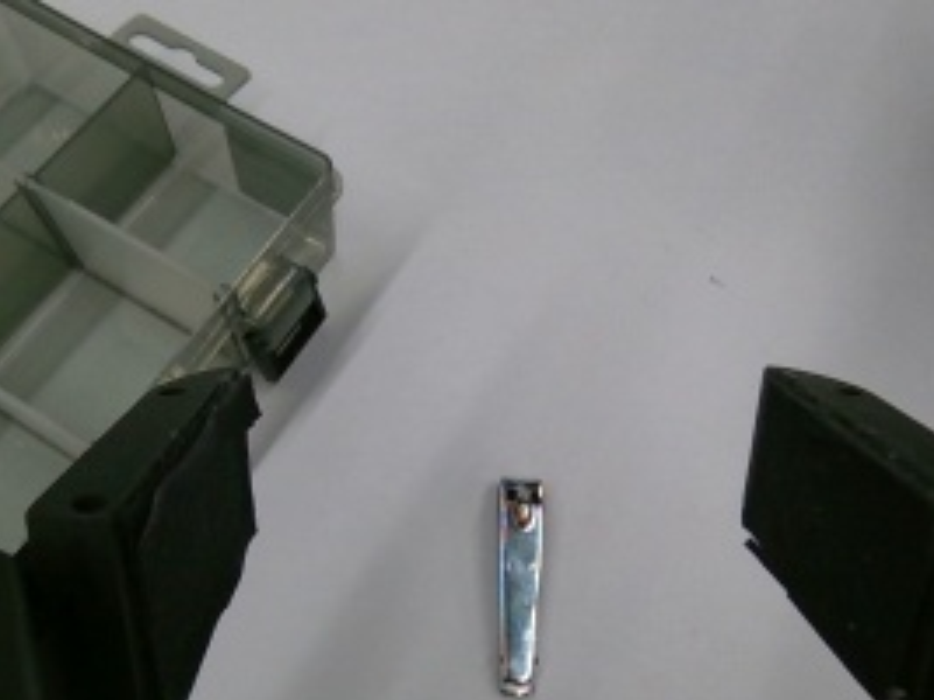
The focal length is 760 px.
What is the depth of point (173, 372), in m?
0.179
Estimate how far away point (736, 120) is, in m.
0.277
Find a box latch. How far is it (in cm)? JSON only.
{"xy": [285, 323], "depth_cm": 20.5}
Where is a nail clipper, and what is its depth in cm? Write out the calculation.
Location: (519, 586)
Endpoints: (521, 481), (521, 694)
Size in pixels = 694 - 481 = 213 px
Real size ≈ 5.6 cm
Distance from the camera = focal length × real size / size in pixels = 760 × 5.6 / 213 = 20.0 cm
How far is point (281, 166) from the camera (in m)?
0.216
